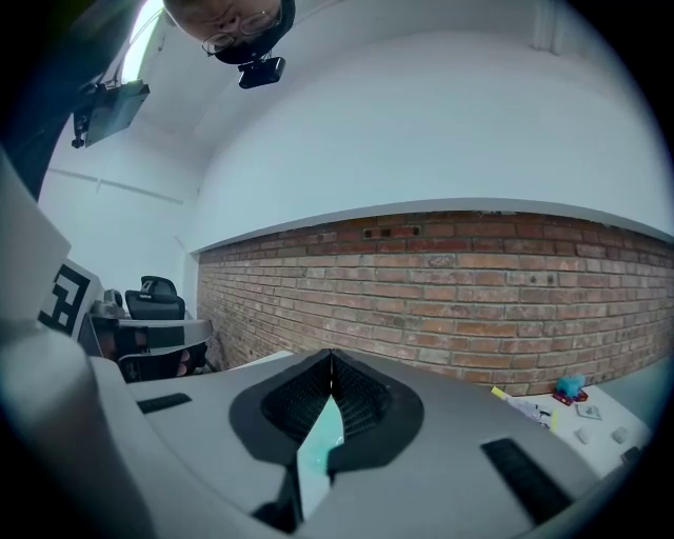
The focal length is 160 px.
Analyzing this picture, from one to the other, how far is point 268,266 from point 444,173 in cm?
101.4

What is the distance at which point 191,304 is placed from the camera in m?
1.774

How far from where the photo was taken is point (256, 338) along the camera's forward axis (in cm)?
100.8

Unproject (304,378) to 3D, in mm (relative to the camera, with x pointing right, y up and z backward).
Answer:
(-14, -55, -74)

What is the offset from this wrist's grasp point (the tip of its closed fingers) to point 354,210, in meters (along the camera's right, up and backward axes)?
(0.087, 0.289, -0.448)

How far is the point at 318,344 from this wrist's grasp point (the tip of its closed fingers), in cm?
70.6

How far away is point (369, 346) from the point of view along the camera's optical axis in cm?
62.1

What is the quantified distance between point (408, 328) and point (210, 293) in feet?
6.324

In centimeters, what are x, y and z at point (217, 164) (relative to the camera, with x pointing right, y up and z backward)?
(-147.0, 140.7, -152.9)

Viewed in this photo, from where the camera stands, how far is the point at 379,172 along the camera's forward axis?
0.502m

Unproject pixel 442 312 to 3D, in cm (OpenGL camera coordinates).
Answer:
(39.4, -13.5, -49.5)

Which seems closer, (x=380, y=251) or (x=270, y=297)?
(x=380, y=251)

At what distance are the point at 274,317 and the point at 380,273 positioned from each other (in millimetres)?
679

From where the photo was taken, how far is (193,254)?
1.771 meters

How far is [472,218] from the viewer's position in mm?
455

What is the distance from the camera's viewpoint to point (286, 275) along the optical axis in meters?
0.890

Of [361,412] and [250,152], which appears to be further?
[250,152]

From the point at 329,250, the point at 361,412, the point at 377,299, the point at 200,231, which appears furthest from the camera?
the point at 200,231

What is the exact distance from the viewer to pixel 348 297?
68.9cm

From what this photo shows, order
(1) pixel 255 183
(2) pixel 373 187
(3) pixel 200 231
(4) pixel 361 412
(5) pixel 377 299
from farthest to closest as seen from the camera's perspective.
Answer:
1. (3) pixel 200 231
2. (1) pixel 255 183
3. (5) pixel 377 299
4. (2) pixel 373 187
5. (4) pixel 361 412

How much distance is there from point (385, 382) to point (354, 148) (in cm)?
76.2

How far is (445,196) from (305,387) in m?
0.561

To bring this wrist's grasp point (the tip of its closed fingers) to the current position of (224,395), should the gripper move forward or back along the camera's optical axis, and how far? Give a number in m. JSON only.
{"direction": "back", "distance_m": 0.060}

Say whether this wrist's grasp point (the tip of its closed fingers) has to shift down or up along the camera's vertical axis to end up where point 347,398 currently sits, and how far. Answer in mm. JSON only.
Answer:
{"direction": "down", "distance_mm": 20}

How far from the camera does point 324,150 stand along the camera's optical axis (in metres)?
0.639

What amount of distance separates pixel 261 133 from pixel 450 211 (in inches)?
58.85

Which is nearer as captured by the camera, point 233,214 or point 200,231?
point 233,214
